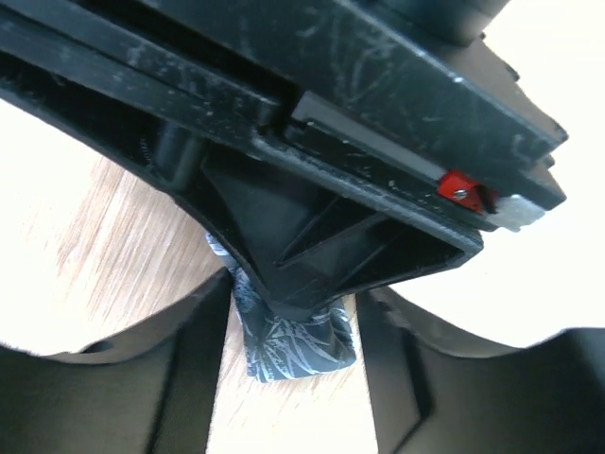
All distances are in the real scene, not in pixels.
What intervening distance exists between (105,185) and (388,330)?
0.396 feet

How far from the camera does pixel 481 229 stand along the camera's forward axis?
0.233ft

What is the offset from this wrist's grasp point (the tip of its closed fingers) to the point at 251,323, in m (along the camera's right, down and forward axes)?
(-0.016, 0.017, -0.010)

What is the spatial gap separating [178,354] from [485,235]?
0.126 metres

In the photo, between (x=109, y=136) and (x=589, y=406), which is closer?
(x=589, y=406)

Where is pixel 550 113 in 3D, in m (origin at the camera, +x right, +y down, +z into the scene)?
(0.094, -0.044, 0.140)

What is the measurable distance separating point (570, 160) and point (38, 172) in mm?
208

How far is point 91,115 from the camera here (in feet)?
0.195

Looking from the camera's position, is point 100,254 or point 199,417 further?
point 100,254

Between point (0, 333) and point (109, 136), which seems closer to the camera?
point (109, 136)

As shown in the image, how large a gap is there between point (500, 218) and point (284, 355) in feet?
0.332

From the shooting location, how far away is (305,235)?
9.6 centimetres

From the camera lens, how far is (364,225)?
7.8 centimetres

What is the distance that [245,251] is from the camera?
3.99 inches

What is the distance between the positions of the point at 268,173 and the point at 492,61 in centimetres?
4.7

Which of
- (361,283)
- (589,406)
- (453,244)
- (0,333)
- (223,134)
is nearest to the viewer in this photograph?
(589,406)

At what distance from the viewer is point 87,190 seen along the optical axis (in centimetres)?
14.5

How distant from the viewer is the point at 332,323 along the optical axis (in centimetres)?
14.2

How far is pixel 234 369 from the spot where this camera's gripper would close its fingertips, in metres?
0.052

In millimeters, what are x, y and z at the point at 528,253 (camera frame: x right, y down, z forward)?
(92, 10, 151)

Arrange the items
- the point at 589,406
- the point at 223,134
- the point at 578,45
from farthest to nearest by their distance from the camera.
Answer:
the point at 578,45, the point at 223,134, the point at 589,406

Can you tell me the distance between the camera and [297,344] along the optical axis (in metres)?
0.139

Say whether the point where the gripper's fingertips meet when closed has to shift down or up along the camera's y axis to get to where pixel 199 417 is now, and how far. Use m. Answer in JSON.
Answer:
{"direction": "down", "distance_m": 0.028}

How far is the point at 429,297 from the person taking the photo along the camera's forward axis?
0.507 ft

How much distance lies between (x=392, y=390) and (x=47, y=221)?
14.4 cm

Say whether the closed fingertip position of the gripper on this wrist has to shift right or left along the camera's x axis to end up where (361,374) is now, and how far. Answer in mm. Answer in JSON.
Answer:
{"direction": "right", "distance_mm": 29}

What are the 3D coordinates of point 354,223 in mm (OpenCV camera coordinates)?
(11, -1, 79)
